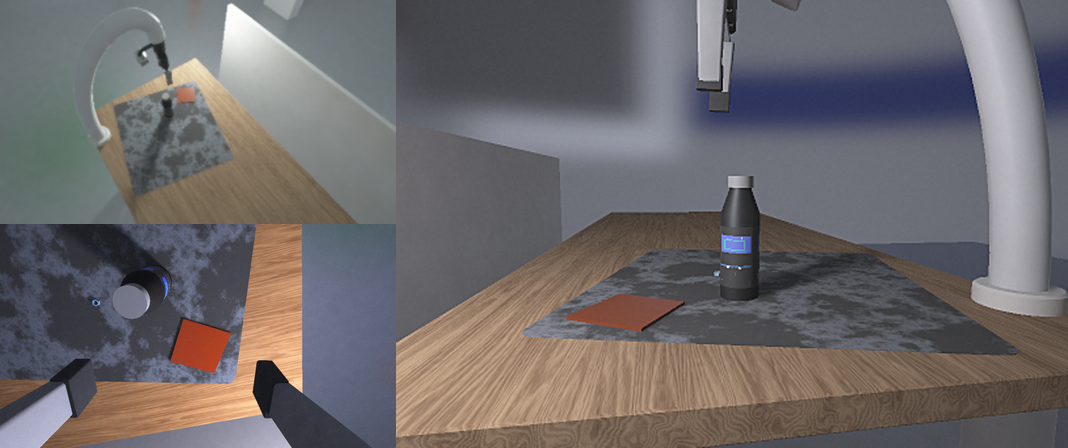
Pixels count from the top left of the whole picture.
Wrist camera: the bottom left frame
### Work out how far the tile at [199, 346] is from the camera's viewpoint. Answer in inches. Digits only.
13.6

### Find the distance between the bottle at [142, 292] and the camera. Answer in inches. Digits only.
6.7

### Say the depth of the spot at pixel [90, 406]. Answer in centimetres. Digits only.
39.7

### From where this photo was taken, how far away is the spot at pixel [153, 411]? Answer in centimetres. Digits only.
40.5

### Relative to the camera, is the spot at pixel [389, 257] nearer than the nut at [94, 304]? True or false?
false

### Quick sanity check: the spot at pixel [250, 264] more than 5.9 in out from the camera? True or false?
true

